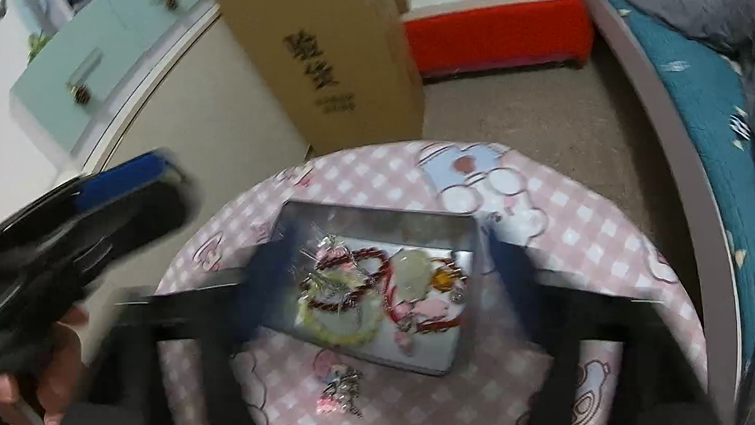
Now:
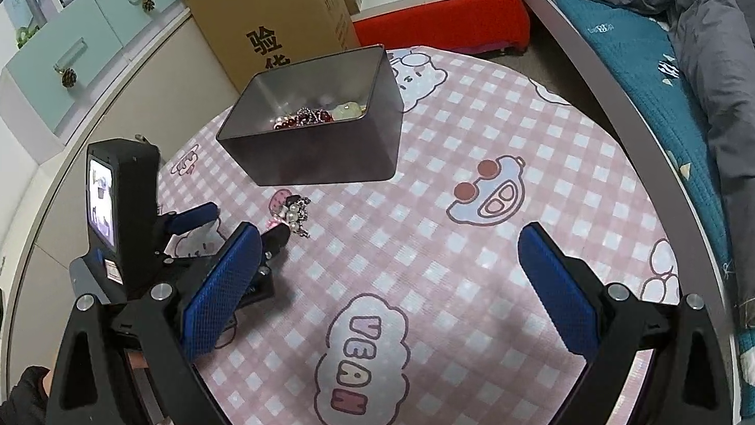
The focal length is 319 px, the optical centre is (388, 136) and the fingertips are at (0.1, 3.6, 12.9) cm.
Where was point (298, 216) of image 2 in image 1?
[349, 390]
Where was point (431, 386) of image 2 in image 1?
out of view
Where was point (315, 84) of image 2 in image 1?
[374, 229]
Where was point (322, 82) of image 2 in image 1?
[384, 228]
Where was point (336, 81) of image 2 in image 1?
[401, 223]
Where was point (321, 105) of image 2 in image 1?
[381, 241]
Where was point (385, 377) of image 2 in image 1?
out of view
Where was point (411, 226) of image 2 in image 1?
out of view
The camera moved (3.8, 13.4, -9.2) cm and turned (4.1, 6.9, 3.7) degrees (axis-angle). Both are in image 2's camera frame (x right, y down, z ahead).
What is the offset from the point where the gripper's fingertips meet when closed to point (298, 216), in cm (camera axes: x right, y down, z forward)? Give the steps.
Same point in image 1: (349, 390)
Lens distortion: too large to triangulate
Depth by eye ~ 24.9 cm
Right of the camera ~ -7.4 cm
Down from the camera ~ 6.6 cm
From the fingertips = (right, down, depth) - fingertips = (-7.4, 6.6, 24.9) - (0.1, 3.6, 12.9) = (-7.5, 3.0, 12.0) cm
Is that point where the fingertips would close? no
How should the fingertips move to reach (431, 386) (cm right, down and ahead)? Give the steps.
Same point in image 1: out of view, so can't triangulate
Depth by eye ~ 13.8 cm
Right of the camera ~ 2.4 cm
Down from the camera ~ 14.1 cm
From the fingertips = (right, down, depth) - fingertips = (2.4, 14.1, 13.8) - (0.1, 3.6, 12.9) = (2.3, 10.5, 0.9) cm
Is that point where the fingertips would close? no
